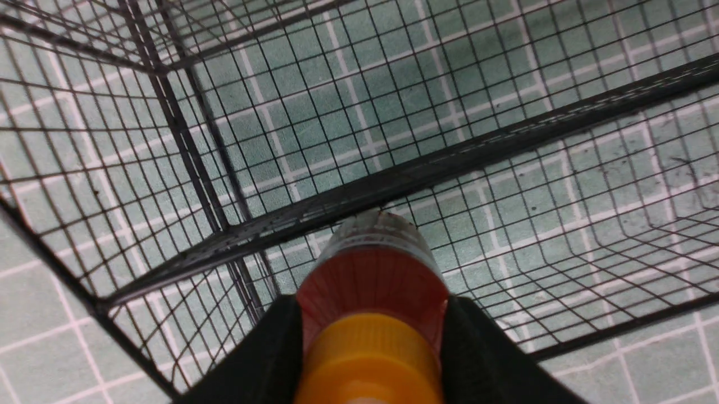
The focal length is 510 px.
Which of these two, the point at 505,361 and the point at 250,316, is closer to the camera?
the point at 505,361

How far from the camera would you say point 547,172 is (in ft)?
0.900

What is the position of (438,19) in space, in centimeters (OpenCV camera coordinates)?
(4.0, -9.8, 26.4)

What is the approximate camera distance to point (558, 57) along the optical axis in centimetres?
26.7

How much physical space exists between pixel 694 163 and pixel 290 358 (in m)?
0.259

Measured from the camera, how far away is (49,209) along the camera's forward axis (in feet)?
0.909

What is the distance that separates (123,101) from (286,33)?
0.309ft

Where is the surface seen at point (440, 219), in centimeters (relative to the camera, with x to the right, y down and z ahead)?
(4.3, 0.6, 27.7)

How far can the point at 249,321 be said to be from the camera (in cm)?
28.4

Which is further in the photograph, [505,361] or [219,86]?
[219,86]

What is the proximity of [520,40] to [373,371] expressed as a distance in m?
0.227

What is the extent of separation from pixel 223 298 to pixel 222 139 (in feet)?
0.288

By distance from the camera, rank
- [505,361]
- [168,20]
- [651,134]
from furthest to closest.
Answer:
[651,134] → [168,20] → [505,361]

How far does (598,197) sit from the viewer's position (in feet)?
0.905

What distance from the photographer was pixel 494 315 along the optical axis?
285 mm

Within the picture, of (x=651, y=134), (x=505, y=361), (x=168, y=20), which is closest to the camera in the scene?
(x=505, y=361)

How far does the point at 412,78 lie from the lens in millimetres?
267

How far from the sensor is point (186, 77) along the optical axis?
0.877 ft

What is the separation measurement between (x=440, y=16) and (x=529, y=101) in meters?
0.065

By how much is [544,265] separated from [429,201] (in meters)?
0.073

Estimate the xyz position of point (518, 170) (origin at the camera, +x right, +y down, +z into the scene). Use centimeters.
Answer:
(8.5, -2.1, 27.4)

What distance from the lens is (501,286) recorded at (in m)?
0.282
